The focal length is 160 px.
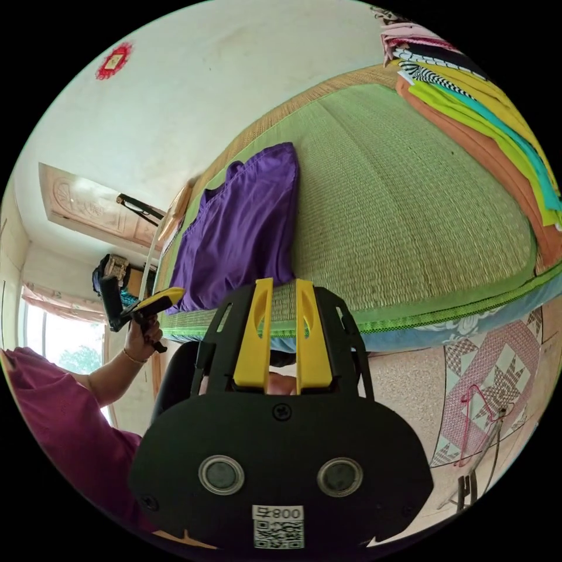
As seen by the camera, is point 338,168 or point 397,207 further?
point 338,168

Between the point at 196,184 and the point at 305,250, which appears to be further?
the point at 196,184

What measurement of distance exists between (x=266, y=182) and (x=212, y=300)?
0.939 feet

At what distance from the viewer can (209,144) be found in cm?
67.4

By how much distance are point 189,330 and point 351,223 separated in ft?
1.476

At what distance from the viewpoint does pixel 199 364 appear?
2.54 inches

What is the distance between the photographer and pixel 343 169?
226mm

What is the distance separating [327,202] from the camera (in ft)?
0.749

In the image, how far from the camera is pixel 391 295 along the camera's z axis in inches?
5.71

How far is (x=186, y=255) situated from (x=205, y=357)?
604mm

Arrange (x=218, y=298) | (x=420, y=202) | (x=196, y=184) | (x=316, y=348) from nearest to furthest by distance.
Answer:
(x=316, y=348), (x=420, y=202), (x=218, y=298), (x=196, y=184)

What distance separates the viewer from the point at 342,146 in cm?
23.7

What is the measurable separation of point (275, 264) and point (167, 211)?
130.3 centimetres

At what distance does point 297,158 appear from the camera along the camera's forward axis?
12.05 inches

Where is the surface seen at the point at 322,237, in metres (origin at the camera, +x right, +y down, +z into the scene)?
(0.053, -0.066, 0.219)

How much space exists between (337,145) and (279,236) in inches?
8.97

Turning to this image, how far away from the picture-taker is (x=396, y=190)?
0.541ft

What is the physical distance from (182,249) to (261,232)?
52.7 cm

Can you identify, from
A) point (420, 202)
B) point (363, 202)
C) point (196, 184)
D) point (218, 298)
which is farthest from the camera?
point (196, 184)

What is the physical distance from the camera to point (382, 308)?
0.148m

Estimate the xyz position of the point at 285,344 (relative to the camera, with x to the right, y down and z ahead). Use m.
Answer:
(0.001, 0.086, 0.232)

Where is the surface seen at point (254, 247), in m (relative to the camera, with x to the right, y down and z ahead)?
(-0.049, -0.061, 0.259)

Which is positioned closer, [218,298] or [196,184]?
[218,298]
